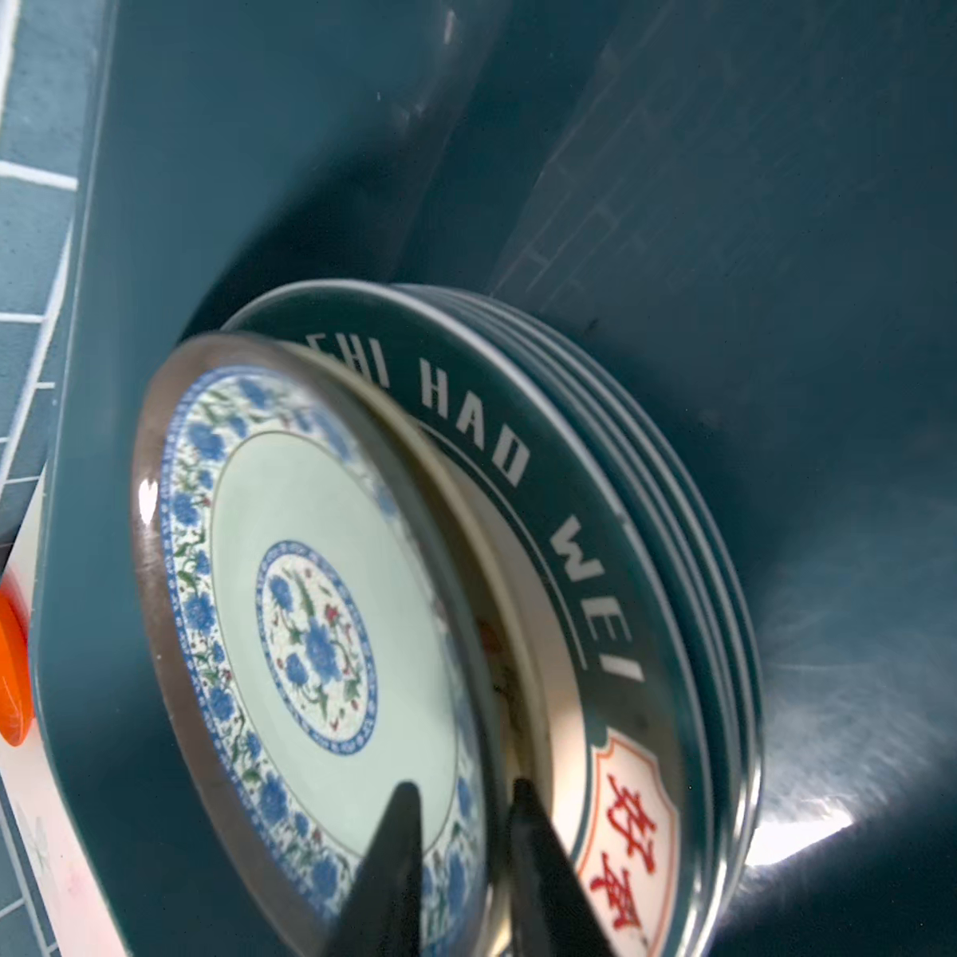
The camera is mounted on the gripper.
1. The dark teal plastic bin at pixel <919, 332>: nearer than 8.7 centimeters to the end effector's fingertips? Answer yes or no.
No.
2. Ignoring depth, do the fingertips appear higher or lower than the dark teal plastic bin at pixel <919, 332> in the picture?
Lower.
